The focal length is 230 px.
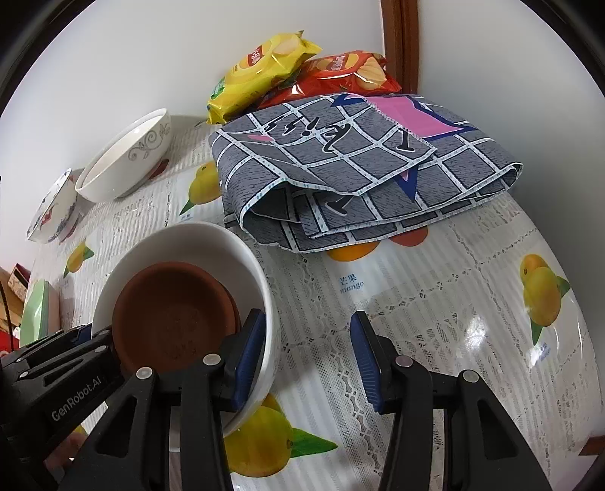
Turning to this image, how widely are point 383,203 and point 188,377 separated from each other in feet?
0.52

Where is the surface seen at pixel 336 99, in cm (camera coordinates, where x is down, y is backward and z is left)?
(-16.4, -20.1, -3.0)

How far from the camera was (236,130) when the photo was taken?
20.1cm

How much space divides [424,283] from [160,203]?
0.28 m

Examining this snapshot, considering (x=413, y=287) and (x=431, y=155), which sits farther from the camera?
(x=431, y=155)

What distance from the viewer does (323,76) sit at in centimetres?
24.0

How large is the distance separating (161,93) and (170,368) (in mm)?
448

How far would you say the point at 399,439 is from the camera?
0.04 meters

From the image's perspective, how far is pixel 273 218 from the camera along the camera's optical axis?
0.491 feet

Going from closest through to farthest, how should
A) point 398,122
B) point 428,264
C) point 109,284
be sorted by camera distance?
point 109,284 → point 428,264 → point 398,122

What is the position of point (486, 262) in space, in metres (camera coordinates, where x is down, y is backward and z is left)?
(0.004, -0.142, -0.139)

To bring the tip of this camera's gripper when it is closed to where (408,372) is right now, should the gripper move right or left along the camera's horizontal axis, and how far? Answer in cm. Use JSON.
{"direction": "right", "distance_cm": 3.2}

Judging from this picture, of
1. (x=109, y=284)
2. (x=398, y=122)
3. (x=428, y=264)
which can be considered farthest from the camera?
(x=398, y=122)

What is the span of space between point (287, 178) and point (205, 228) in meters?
0.05

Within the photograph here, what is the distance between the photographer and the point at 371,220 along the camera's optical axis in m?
0.15

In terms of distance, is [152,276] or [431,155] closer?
[152,276]

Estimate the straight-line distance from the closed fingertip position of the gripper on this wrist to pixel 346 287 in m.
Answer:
0.04

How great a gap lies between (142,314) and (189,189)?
0.17 meters

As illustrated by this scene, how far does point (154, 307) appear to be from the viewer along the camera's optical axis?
0.11m

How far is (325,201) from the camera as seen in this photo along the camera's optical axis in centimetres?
16.2

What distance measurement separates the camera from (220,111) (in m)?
0.27

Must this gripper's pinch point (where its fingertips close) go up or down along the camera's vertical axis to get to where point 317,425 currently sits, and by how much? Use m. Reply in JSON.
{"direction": "down", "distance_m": 0.061}

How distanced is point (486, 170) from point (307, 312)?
0.18 m

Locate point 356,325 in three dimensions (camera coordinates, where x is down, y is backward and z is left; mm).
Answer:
(30, -100, -22)

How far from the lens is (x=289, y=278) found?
0.16 m

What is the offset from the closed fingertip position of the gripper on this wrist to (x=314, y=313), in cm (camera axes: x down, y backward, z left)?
(-0.1, -1.8, -0.4)

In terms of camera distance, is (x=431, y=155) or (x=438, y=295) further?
(x=431, y=155)
